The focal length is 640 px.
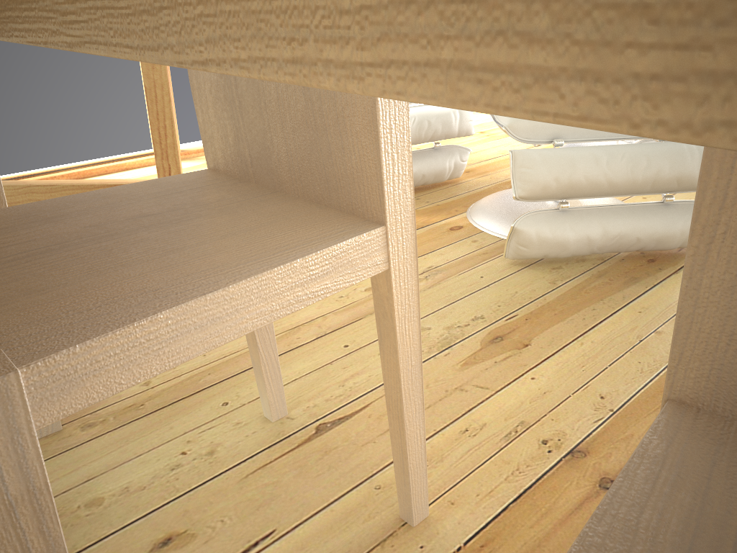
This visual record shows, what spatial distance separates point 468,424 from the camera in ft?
3.44

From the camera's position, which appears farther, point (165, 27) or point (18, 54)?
point (18, 54)

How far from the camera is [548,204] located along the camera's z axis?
1.92 m

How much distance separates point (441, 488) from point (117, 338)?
1.98ft

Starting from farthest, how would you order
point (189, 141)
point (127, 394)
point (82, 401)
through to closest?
point (189, 141), point (127, 394), point (82, 401)

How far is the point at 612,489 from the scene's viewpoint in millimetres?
299

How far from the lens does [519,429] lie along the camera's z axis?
3.39ft

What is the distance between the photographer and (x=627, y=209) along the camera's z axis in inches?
64.2

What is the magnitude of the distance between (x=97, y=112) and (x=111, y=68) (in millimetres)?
156

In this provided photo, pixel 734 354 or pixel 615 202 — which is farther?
pixel 615 202

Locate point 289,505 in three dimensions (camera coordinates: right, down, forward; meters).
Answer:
(-0.11, 0.35, 0.89)

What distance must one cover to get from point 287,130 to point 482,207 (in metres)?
1.37

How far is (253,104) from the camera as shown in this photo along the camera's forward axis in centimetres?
74

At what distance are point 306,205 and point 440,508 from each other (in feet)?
1.53

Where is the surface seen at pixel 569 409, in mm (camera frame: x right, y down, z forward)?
(340, 257, 1080)

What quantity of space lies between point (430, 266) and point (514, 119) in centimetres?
43

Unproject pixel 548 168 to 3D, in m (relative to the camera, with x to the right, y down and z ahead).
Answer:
(0.43, -0.21, 1.53)

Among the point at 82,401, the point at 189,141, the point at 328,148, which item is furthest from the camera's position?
the point at 189,141

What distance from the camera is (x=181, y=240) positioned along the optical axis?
2.04ft

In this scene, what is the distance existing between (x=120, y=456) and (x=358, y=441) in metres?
0.37

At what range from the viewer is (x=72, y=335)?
17.6 inches

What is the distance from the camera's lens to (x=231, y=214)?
0.69m

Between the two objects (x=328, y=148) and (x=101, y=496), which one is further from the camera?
(x=101, y=496)
